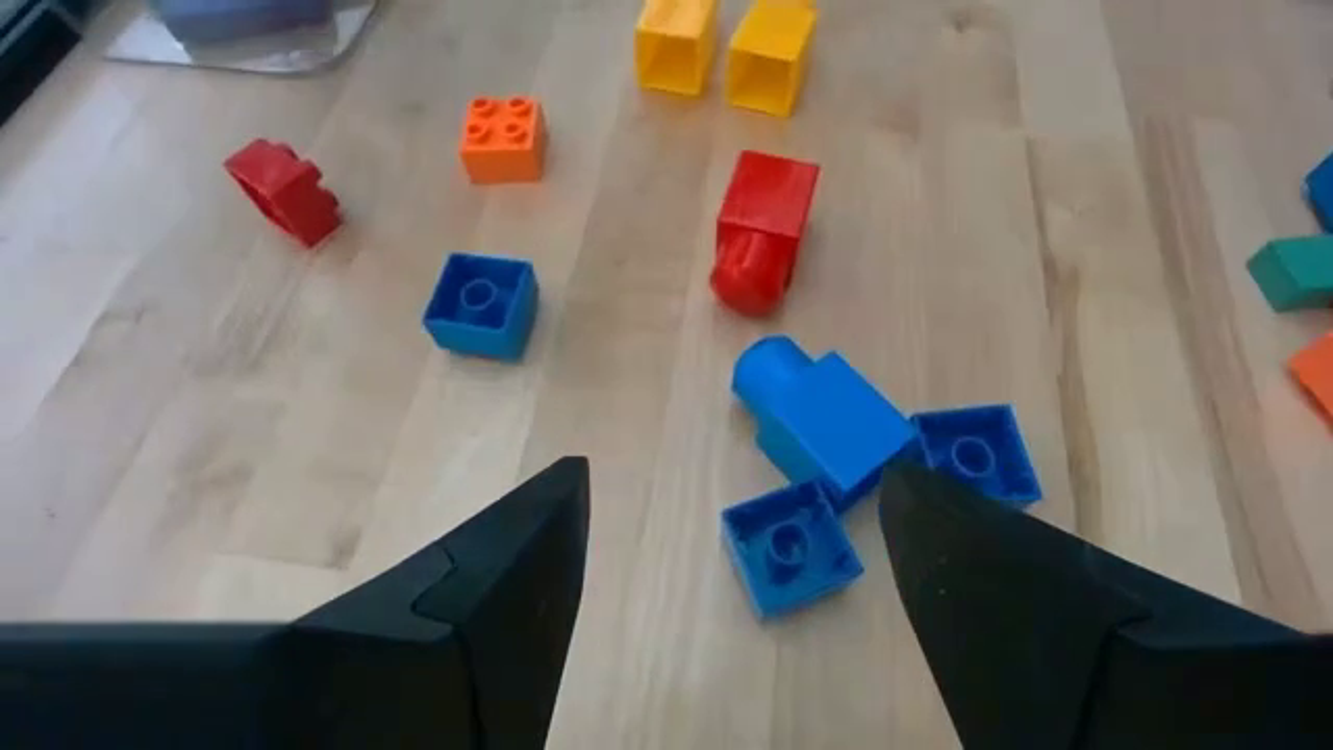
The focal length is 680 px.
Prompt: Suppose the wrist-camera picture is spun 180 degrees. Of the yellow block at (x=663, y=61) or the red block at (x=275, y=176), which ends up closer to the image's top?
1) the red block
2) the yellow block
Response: 1)

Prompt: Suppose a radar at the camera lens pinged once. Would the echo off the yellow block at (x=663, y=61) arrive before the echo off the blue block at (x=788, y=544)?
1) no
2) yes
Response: 1)

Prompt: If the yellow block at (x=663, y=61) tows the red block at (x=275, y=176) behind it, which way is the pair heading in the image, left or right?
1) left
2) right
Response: 2)

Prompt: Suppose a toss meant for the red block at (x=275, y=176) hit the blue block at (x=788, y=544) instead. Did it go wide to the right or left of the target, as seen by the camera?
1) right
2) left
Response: 1)

